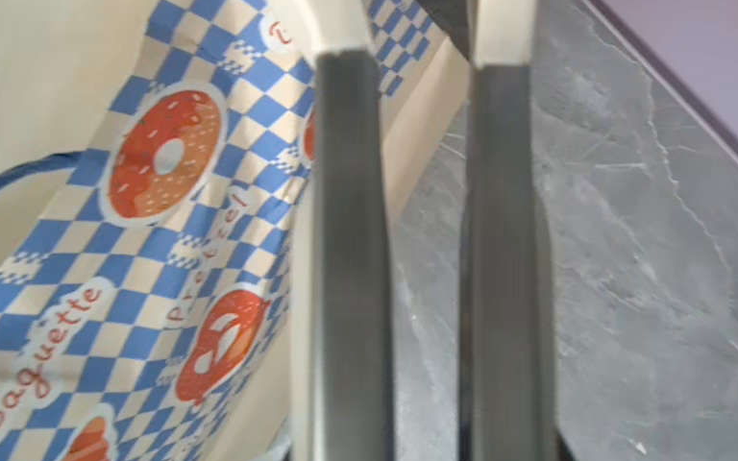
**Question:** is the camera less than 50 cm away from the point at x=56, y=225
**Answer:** yes

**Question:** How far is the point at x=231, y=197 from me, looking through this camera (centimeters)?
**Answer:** It's 26.4 cm away.

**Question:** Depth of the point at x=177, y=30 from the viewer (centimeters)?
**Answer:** The camera is 20.1 cm from the point at x=177, y=30.

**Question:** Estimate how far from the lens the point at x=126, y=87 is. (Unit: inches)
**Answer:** Approximately 7.7 in.

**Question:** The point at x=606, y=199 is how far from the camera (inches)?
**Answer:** About 15.6 in from the camera.

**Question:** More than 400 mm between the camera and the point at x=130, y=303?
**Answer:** no

